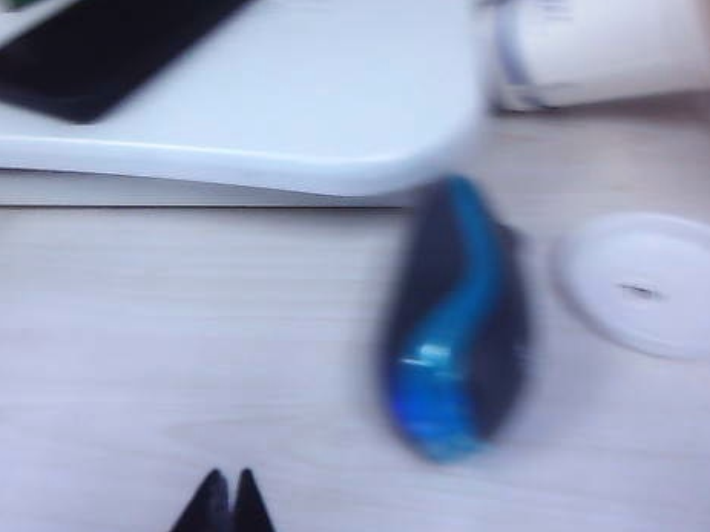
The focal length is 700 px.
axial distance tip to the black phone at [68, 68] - 0.23 meters
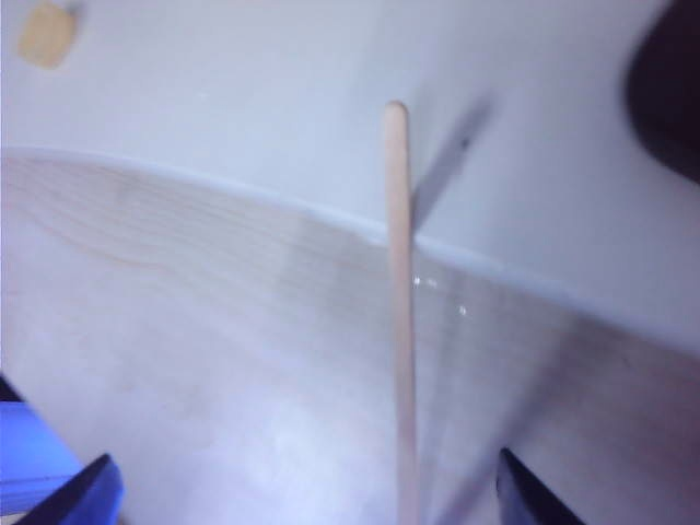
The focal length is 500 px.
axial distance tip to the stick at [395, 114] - 0.06 meters
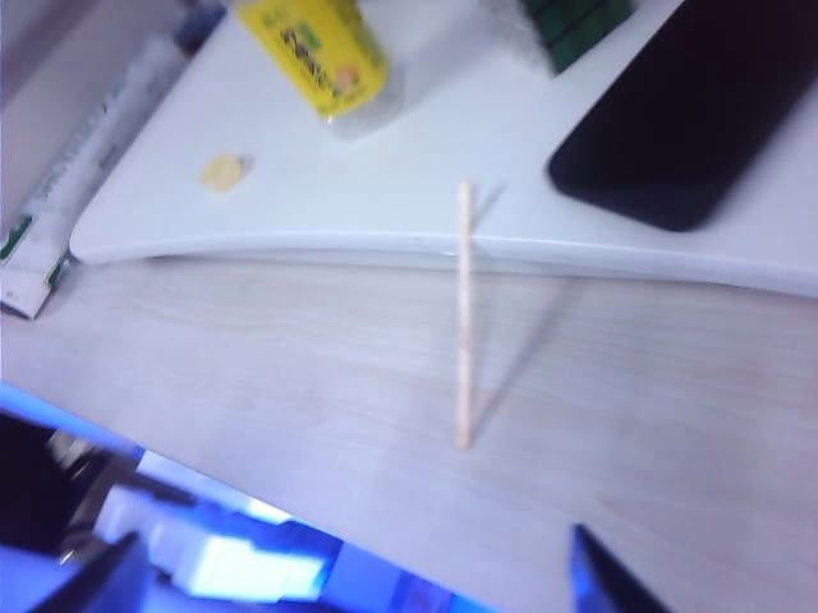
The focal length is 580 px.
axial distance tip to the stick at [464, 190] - 0.23 meters
